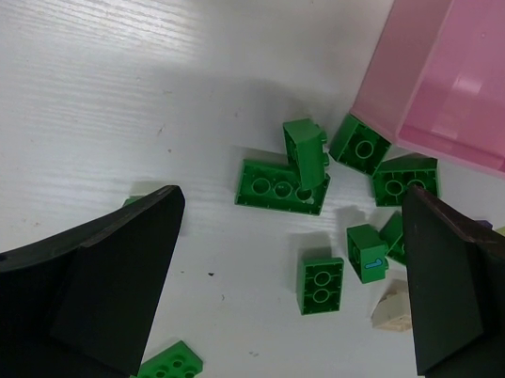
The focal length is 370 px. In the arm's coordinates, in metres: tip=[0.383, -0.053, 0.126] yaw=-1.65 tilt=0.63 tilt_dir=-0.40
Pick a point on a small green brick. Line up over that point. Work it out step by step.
Small green brick: at (366, 248)
Spot straight below the gripper: (250, 134)
Error right in the image ≈ 0.081 m
Error up in the image ≈ -0.084 m
Image right, in the arm's axes = (cos(yaw), sin(yaw)) = (cos(-1.65), sin(-1.65)) = (-0.079, -0.997)
Image up, in the arm's axes = (-sin(yaw), cos(yaw)) = (0.997, -0.079)
Move = error right × image right + error up × image up = 0.081 × (-0.079, -0.997) + (-0.084) × (0.997, -0.079) = (-0.090, -0.074) m
Target = tip + move = (0.383, -0.053) + (-0.090, -0.074) = (0.293, -0.127) m
Length of the move = √((-0.090)² + (-0.074)²) = 0.117 m
Lined up already (within 0.02 m)? 0.117 ≥ 0.02, so no
